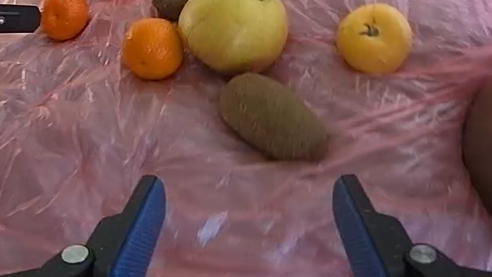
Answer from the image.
What is the true 3D distance from the small orange fruit at [374, 39] to the pear at [234, 27]?
Answer:
9 cm.
how far away is the small orange fruit at [374, 39] from the camera in this shot
Answer:
24 cm.
Determine the physical width of the kiwi at [273, 125].
Answer:
4 cm.
How much does the kiwi at [273, 125] measure along its longest side?
Answer:
8 cm.
